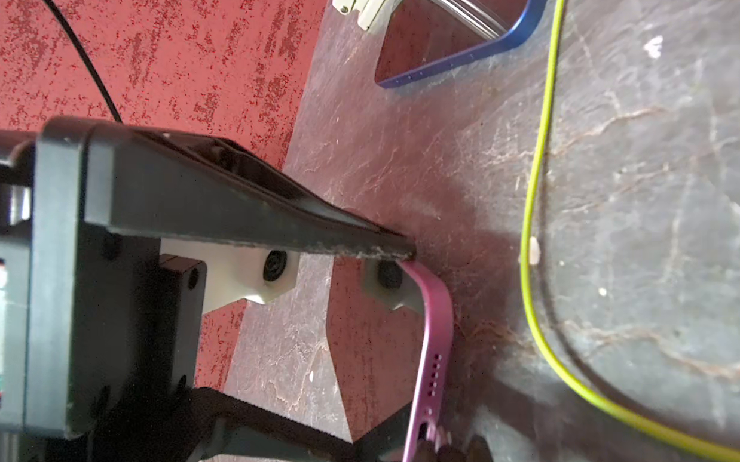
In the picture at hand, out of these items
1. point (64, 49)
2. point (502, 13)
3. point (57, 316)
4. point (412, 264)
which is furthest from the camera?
point (64, 49)

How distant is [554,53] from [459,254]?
2.86 inches

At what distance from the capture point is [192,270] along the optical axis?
0.528ft

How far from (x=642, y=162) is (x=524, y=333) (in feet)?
0.17

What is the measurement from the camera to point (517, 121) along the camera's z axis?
0.450 feet

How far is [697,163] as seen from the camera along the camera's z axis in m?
0.07

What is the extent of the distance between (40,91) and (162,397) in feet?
1.76

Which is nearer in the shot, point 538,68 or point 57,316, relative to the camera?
point 57,316

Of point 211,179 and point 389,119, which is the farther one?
point 389,119

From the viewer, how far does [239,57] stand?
0.63 metres

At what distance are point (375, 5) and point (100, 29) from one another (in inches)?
16.02

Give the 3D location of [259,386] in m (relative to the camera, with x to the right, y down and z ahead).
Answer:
(-0.097, 0.134, 0.395)

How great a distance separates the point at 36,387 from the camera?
10.6 cm

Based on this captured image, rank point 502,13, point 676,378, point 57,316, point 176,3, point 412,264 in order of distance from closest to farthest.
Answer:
1. point 676,378
2. point 57,316
3. point 412,264
4. point 502,13
5. point 176,3

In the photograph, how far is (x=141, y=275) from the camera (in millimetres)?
134

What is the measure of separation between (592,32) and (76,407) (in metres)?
0.17

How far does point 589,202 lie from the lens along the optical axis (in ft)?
0.32

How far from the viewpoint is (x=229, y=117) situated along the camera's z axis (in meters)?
0.62

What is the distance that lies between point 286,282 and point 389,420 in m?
0.10

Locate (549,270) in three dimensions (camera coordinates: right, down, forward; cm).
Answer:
(5.1, 1.0, 10.6)

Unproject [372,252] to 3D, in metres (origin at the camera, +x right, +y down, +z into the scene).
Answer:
(0.002, 0.006, 0.122)

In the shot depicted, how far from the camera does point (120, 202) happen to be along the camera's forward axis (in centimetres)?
10.0

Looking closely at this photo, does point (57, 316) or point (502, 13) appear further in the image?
point (502, 13)
